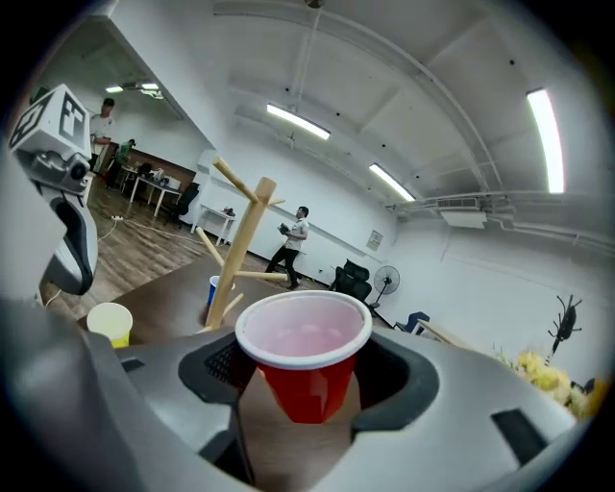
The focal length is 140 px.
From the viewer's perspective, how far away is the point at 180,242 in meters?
2.158

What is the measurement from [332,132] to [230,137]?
2.628m

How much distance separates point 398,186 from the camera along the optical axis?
2.384 metres

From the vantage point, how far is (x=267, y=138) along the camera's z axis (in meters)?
3.105

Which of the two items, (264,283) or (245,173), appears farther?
(245,173)

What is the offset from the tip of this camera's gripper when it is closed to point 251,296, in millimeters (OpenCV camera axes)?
(-212, 120, 430)

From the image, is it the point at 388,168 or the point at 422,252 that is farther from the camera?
the point at 422,252

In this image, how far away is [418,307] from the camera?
8.472 ft

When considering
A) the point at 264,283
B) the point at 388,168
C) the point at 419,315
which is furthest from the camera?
the point at 388,168

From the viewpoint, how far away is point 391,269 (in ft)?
11.557

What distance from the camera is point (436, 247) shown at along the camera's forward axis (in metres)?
2.733

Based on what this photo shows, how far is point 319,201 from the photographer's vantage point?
11.969ft

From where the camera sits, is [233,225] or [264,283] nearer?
[264,283]

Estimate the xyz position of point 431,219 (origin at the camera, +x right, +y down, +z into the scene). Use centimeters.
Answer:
(329.0, -86.9, 308.6)

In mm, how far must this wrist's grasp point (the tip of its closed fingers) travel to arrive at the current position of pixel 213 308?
131

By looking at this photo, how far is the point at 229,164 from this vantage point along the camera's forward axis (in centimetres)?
310.2

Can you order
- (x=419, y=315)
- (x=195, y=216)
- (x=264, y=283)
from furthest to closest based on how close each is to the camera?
1. (x=195, y=216)
2. (x=419, y=315)
3. (x=264, y=283)

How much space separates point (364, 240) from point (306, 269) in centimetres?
187.4

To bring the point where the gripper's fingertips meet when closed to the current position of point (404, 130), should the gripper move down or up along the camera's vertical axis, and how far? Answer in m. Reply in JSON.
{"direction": "up", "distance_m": 2.082}

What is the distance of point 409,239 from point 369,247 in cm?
117.9

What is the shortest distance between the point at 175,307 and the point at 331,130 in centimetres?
325.8

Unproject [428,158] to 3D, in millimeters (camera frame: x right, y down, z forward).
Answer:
(2209, -1725, 1912)

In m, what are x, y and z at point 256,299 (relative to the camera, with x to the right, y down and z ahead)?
(-0.197, 0.182, 0.532)

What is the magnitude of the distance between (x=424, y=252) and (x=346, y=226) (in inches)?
83.46

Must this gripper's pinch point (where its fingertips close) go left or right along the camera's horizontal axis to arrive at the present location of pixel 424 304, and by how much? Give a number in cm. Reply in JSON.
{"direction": "right", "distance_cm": 249.4}

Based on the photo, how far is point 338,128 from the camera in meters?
2.159

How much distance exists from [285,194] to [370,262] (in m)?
3.105
